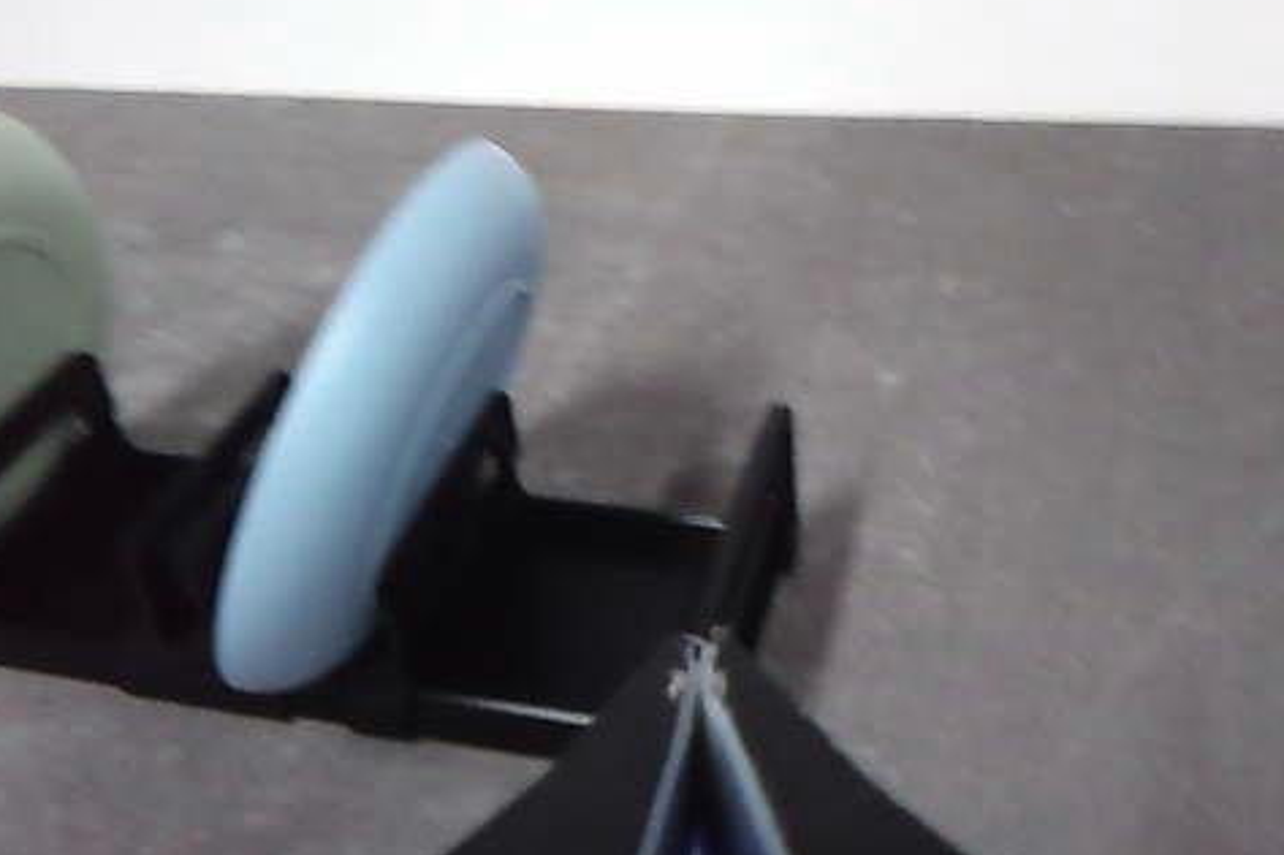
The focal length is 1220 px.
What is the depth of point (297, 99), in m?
0.875
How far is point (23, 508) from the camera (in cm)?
50.6
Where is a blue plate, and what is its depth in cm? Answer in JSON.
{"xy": [422, 332], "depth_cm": 33.6}
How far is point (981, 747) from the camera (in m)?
0.412
